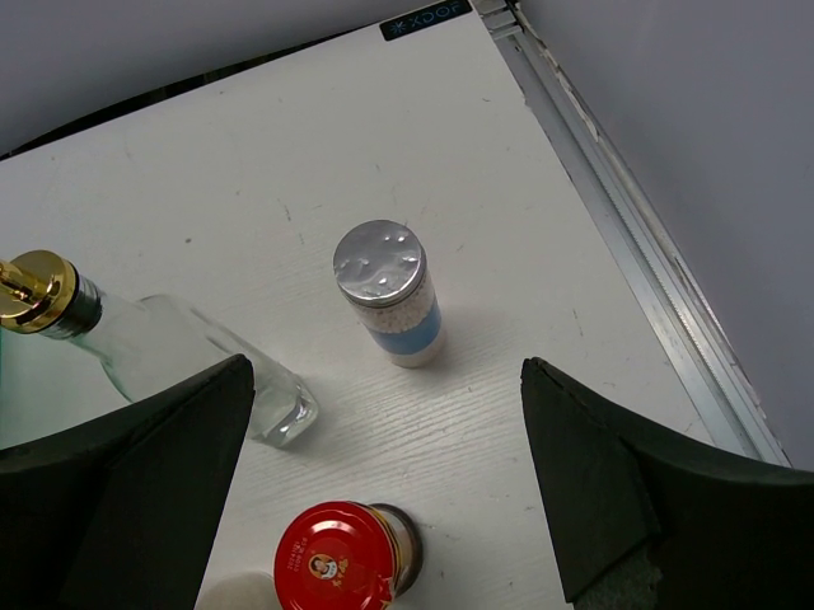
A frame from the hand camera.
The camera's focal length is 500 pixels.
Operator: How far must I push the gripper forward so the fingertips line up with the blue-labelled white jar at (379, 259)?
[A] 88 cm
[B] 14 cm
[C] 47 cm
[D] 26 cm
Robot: [B]
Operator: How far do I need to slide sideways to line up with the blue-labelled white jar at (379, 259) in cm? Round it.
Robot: left by 1 cm
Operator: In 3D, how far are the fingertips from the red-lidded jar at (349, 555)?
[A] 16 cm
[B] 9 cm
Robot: [A]
